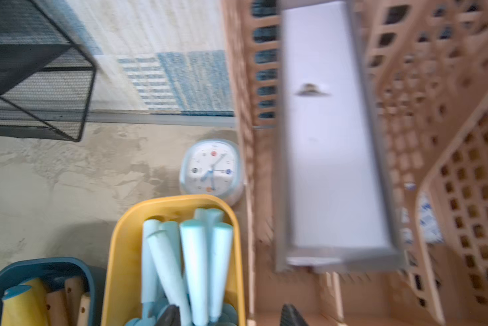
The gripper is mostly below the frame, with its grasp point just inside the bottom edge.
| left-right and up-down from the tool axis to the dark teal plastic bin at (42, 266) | 10.1 in left; 5.0 in down |
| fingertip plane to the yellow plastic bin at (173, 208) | 8.2 in |
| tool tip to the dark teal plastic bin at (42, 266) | 13.1 in |
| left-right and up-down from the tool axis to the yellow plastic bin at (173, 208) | 3.2 in left; 2.6 in down |
